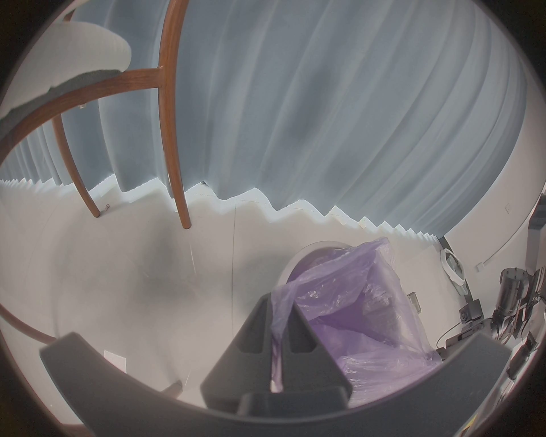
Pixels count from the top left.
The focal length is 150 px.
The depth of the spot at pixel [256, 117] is 32.8 centimeters.
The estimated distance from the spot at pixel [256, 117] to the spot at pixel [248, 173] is 19.1 centimeters.
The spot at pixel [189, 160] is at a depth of 39.9 centimeters.
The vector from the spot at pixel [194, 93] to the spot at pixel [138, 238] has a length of 42.4 centimeters.
